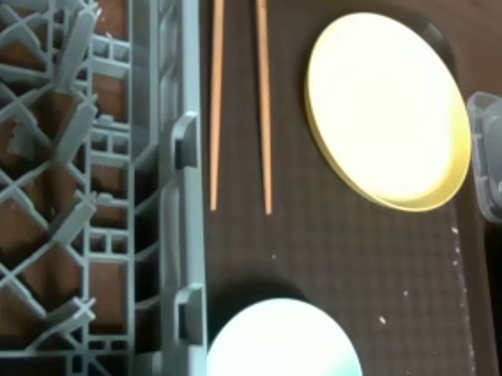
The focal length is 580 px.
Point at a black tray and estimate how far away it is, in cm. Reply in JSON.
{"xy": [377, 263], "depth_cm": 48.5}
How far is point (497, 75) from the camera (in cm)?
63.0
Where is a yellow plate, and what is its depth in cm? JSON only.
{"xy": [387, 119], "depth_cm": 52.0}
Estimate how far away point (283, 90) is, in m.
0.468
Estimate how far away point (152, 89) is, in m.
0.354
